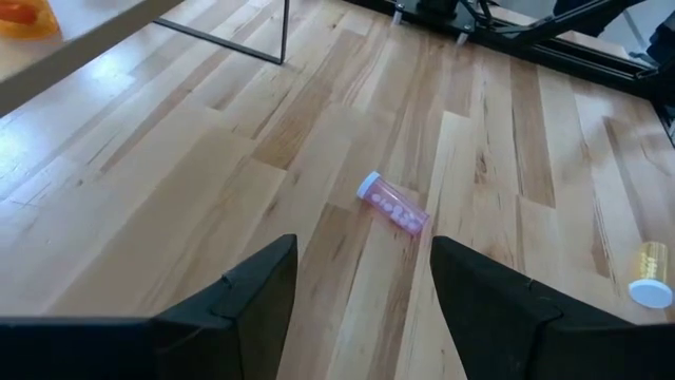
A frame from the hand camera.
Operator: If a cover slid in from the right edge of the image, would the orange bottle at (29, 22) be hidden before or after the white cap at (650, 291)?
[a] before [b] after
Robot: b
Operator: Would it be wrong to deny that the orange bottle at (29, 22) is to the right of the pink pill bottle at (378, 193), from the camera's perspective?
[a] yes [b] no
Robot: b
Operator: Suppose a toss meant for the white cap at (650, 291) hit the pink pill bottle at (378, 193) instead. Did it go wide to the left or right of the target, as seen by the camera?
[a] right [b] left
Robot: b
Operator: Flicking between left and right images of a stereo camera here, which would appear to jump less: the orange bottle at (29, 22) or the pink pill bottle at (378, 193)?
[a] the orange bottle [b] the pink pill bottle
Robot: b
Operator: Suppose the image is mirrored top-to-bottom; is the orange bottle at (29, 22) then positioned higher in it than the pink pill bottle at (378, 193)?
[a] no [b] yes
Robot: a
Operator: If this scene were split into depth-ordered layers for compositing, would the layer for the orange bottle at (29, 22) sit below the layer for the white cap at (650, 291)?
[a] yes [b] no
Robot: b
